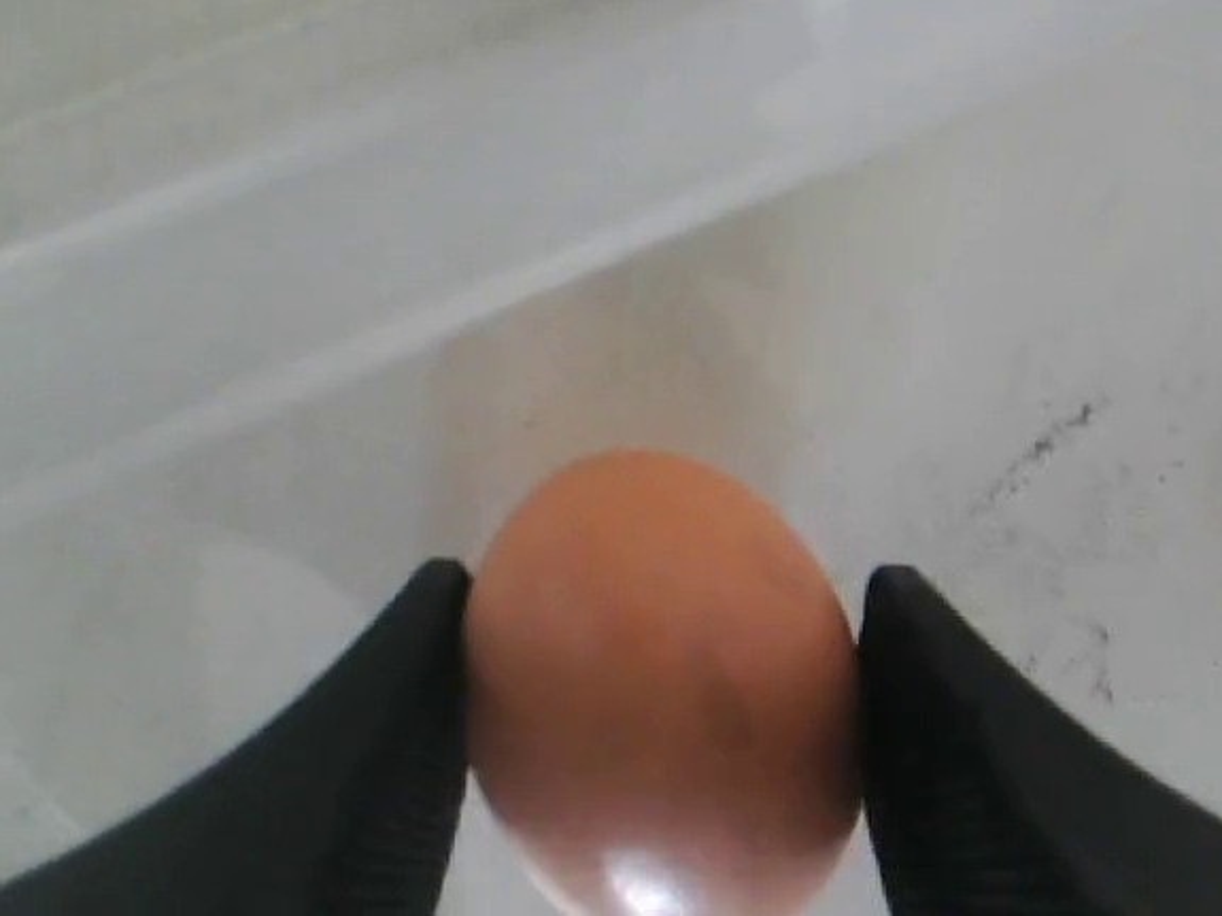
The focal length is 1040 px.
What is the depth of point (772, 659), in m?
0.11
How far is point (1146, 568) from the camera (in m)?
0.17
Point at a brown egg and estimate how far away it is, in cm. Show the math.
Location: (664, 649)
Edge pixels: (470, 684), (855, 684)
Size in the image = 855 − 470 = 385 px
True size ≈ 4.0 cm
Distance from the camera = focal length × true size / size in the image = 1040 × 4.0 / 385 = 10.8 cm
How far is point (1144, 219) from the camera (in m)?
0.15
